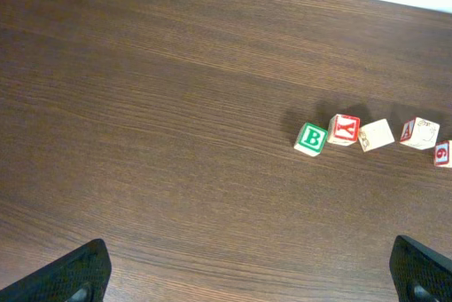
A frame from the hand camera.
(1) Is the straight-line distance from the robot's fingertips to the pale block at (374, 134) more than 200 mm?
Solution: yes
(2) If the goal is to move the gripper away from the red-lettered cube at (345, 123), is the correct sideways direction left or right?
Solution: left
